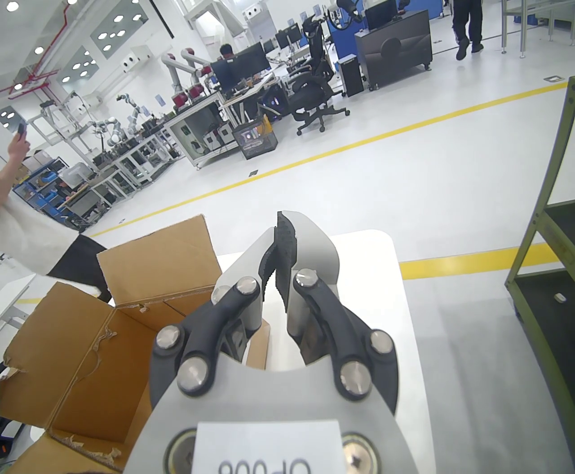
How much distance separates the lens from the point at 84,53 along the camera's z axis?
4.966 metres

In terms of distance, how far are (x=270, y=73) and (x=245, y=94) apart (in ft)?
2.703

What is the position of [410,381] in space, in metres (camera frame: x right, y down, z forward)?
(0.188, 0.208, 0.280)

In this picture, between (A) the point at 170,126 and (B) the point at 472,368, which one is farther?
(A) the point at 170,126

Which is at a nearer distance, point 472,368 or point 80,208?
point 472,368

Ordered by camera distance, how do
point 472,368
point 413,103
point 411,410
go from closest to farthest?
point 411,410, point 472,368, point 413,103

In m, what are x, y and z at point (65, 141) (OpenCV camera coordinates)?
(-5.008, -2.151, 4.869)

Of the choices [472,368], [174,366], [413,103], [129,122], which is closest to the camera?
[174,366]

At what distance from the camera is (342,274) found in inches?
17.60

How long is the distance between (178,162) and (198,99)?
2.109m

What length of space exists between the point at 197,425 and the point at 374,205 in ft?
4.980

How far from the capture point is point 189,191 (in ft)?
10.527

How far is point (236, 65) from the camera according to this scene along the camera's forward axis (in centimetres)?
280.2

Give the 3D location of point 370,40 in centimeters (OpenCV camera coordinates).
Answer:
(117.5, -234.8, 245.1)

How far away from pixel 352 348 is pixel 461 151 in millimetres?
1904

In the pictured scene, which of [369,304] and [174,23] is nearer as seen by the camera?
[369,304]

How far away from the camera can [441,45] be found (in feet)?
9.616

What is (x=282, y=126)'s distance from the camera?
340.8 cm

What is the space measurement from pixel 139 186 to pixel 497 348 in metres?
5.701

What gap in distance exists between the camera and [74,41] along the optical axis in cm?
465.8

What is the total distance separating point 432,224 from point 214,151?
130.88 inches

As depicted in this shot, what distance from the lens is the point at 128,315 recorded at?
0.466m

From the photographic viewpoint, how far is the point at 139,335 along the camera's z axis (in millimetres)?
478
